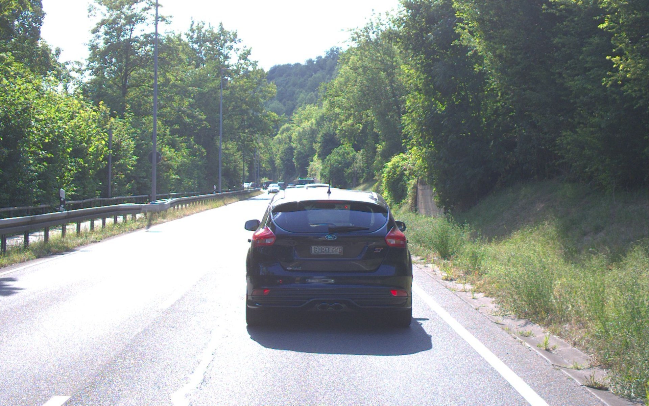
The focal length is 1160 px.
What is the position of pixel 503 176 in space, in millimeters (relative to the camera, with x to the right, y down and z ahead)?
(5568, -698, 35511)

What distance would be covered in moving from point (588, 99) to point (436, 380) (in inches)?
591

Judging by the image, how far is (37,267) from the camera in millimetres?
20899

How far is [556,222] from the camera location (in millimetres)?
23469

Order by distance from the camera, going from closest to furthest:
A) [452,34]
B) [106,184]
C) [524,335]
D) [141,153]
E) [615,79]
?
[524,335], [615,79], [452,34], [106,184], [141,153]

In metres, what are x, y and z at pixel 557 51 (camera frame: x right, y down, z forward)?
(4.89, -3.05, 24.06)

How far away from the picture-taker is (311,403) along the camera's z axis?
26.4 feet

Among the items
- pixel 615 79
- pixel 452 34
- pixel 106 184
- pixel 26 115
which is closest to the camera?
pixel 615 79

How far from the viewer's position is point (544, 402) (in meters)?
8.24

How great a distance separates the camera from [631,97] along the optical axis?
19.8m

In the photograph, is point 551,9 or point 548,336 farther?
point 551,9

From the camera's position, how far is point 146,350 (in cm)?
1053

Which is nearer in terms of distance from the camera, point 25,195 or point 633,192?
point 633,192

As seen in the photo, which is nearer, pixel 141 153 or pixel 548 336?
pixel 548 336

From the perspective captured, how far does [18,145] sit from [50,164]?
2262 millimetres

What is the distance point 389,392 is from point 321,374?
0.91m

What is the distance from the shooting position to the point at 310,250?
1161 centimetres

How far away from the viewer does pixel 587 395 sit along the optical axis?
8511 mm

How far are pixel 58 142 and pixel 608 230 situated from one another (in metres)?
25.8

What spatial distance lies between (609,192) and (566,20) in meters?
3.77

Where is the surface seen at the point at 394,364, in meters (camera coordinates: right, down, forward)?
(0.61, 1.40, 9.88)

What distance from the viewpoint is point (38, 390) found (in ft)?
27.9

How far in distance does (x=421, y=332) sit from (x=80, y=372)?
4096 mm
